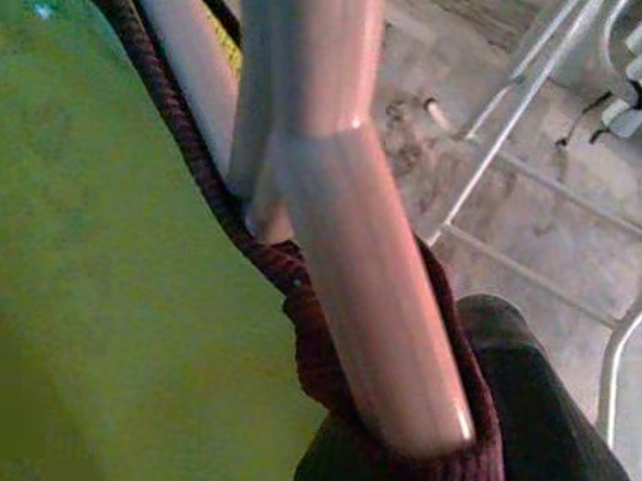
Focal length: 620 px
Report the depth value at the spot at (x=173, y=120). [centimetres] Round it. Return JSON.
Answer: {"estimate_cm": 8}
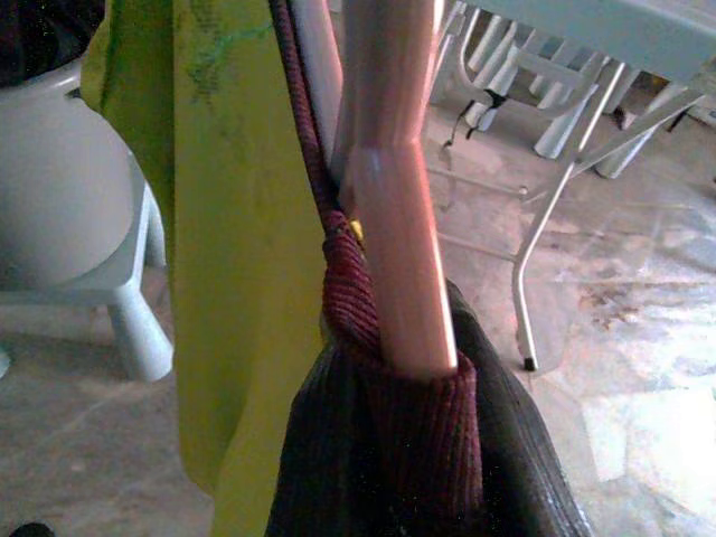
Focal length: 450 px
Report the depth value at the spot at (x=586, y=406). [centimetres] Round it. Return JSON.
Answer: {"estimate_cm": 100}
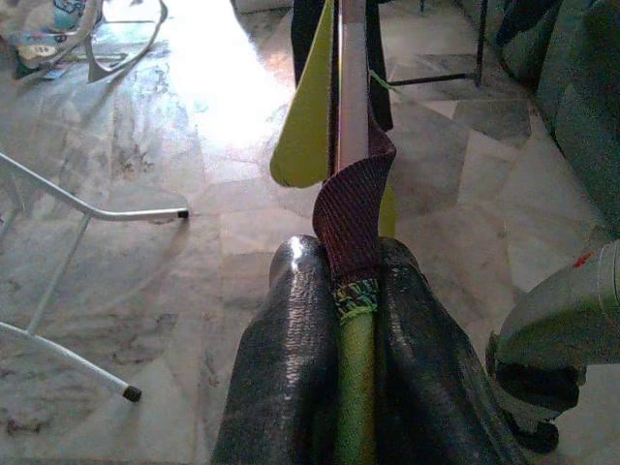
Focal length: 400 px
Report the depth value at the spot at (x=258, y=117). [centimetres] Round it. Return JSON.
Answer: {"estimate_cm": 137}
